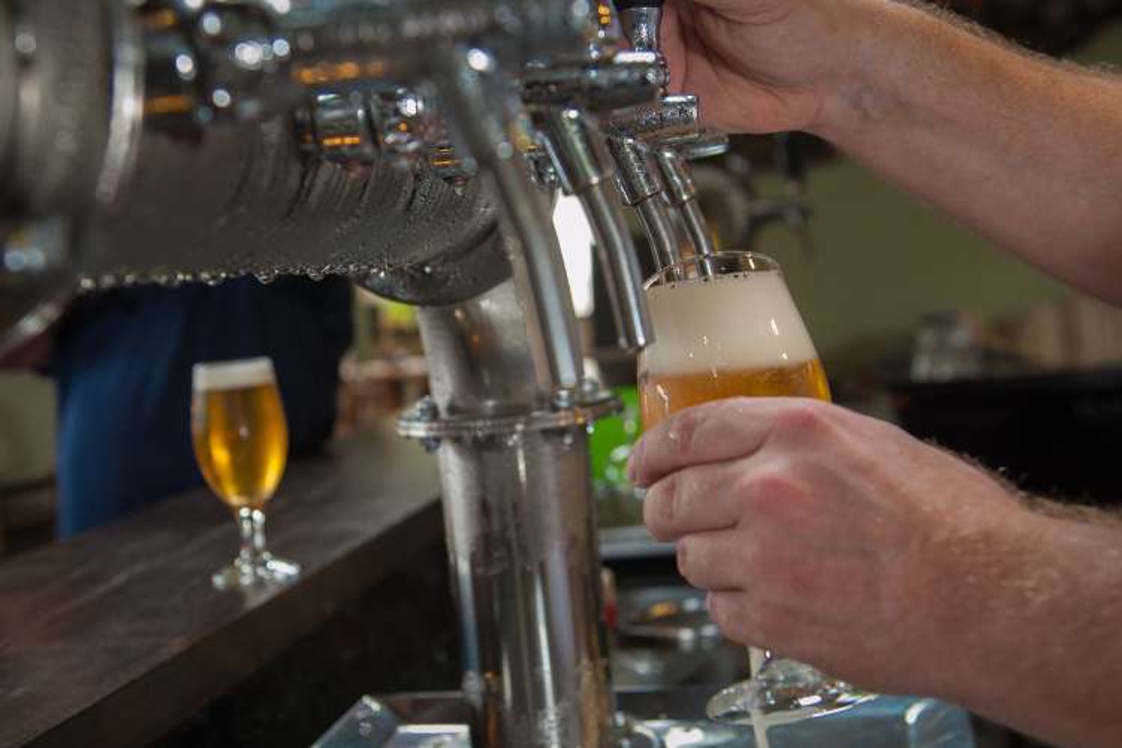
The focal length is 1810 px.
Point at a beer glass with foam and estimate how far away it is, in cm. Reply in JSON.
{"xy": [738, 359], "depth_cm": 70.4}
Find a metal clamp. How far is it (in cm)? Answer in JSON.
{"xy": [500, 425], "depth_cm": 73.1}
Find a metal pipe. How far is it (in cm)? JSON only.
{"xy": [518, 204], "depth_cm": 50.1}
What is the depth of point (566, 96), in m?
0.547
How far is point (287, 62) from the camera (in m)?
0.493
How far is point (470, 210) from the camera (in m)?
0.679
